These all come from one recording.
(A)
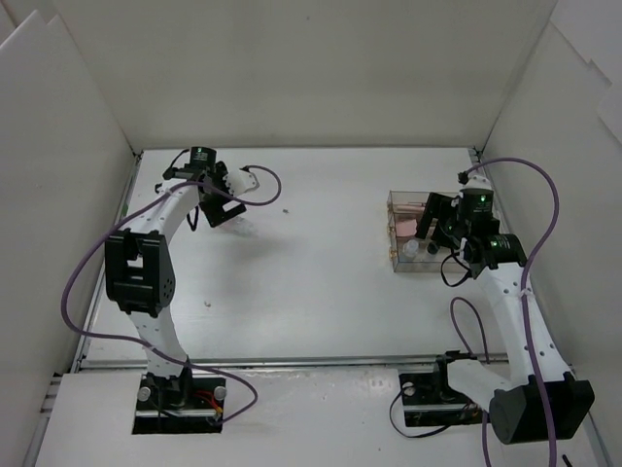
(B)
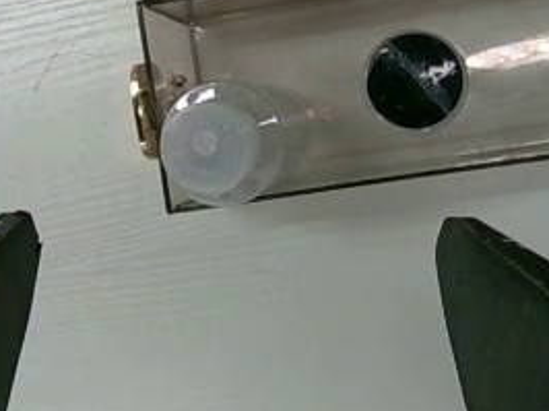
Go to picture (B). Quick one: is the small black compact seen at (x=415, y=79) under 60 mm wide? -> yep
